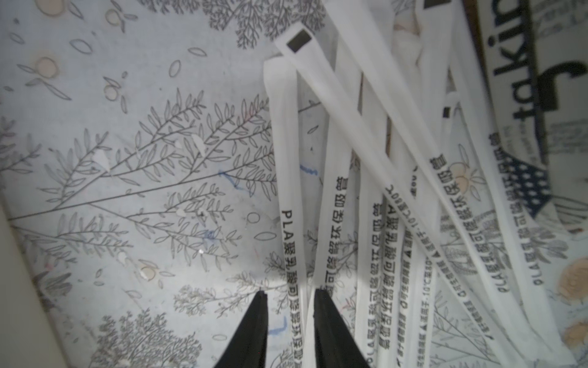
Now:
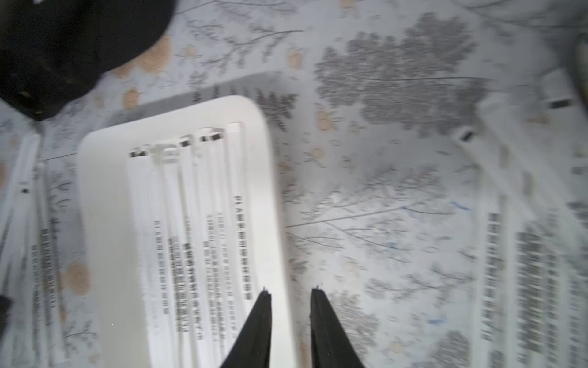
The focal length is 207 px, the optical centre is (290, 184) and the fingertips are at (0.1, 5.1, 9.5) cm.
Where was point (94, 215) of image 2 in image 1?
out of view
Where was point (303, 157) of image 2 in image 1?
[24, 76]
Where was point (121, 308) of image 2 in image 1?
out of view
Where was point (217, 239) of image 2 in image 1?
out of view
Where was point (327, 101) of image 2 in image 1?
out of view
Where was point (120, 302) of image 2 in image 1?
out of view
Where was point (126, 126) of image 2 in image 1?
out of view
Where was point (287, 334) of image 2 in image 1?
out of view
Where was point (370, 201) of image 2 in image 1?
[166, 163]
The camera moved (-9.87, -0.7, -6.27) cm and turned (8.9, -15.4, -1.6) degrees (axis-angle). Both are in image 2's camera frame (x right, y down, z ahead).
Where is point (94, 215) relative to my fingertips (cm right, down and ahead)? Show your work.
In image 1: out of view, so can't triangulate
Estimated depth: about 19.4 cm
Right of the camera: about -18.5 cm
Down from the camera: about 2.8 cm
From the fingertips = (right, down, depth) - fingertips = (-18.5, 2.8, 19.4) - (0.1, 5.1, 9.5) = (-18.6, -2.3, 9.9) cm
Would closing now pinch that exact spot? no
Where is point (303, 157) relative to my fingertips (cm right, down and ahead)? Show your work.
In image 1: (24, 76)
Lens distortion: small
With the camera's turn undone = (24, 76) rotated by (-8.9, 15.4, 1.6) degrees = (147, 129)
Shift in x = 147 - 303 = -156 px
Pixels from centre = 147 - 290 = -143 px
Depth = (focal length * move right - pixels from centre * move ahead) / shift = (207 * (-9.87) - (-143) * (-6.27)) / (-156) = (-2043.09 - 896.61) / (-156) = -2939.7 / (-156) = 18.8 cm
Right of the camera: about 1.2 cm
Down from the camera: about -2.2 cm
From the fingertips = (right, down, depth) - fingertips = (1.2, -2.2, 18.8) - (0.1, 5.1, 9.5) = (1.1, -7.3, 9.3) cm
Would closing now pinch that exact spot? no
